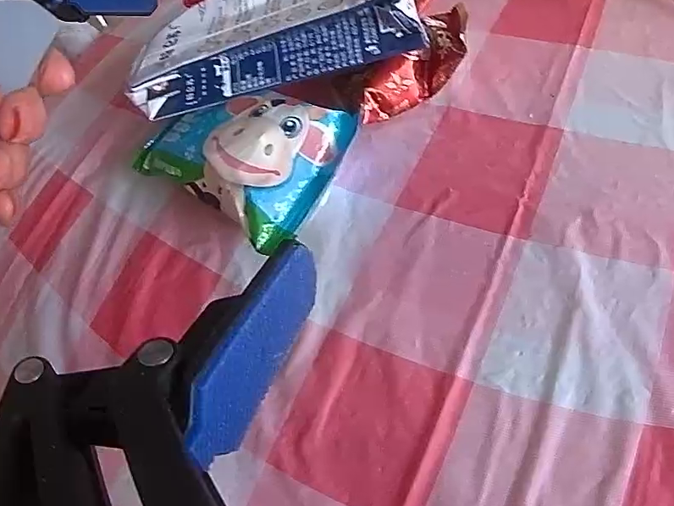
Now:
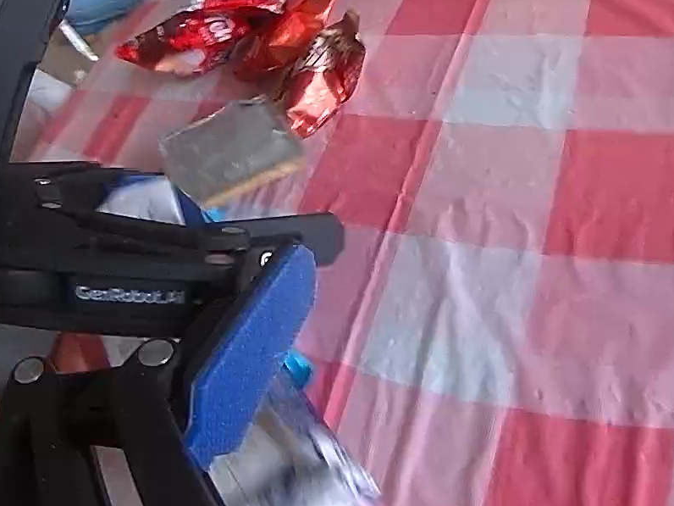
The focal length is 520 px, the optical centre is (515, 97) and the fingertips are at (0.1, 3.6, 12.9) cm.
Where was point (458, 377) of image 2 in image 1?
[592, 391]
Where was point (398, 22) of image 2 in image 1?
[504, 22]
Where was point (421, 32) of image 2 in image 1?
[531, 36]
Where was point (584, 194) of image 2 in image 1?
out of view
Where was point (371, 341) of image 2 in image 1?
[492, 352]
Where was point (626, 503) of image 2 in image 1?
out of view
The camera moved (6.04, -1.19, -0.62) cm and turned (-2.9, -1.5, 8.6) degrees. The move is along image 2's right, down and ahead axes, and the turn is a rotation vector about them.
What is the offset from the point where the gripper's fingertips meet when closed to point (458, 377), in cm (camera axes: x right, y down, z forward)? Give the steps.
Same point in image 1: (592, 391)
Lens distortion: too large to triangulate
Estimated depth ≈ 15.4 cm
Right of the camera ≈ -1.9 cm
Down from the camera ≈ 9.3 cm
From the fingertips = (right, down, depth) − fingertips = (-1.9, 9.3, 15.4) − (0.1, 3.6, 12.9) = (-2.0, 5.7, 2.5) cm
Between the fingers? no
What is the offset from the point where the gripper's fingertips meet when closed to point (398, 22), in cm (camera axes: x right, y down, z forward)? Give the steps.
Same point in image 1: (504, 22)
Lens distortion: small
Corrected for the turn = (504, 22) rotated by (2.9, 1.5, -8.6) degrees = (504, -3)
Shift in x = 504 − 398 = 106 px
Pixels from centre = 504 − 515 = -11 px
Depth = (focal length × move right − pixels from centre × move ahead) ÷ shift = (520 × 6.04 − (-11) × (-0.62)) ÷ 106 = (3140.8 − 6.82) ÷ 106 = 3133.98 ÷ 106 = 29.6 cm
Right of the camera ≈ -6.8 cm
Down from the camera ≈ -4.4 cm
From the fingertips = (right, down, depth) − fingertips = (-6.8, -4.4, 29.6) − (0.1, 3.6, 12.9) = (-6.9, -8.0, 16.7) cm
Between the fingers? no
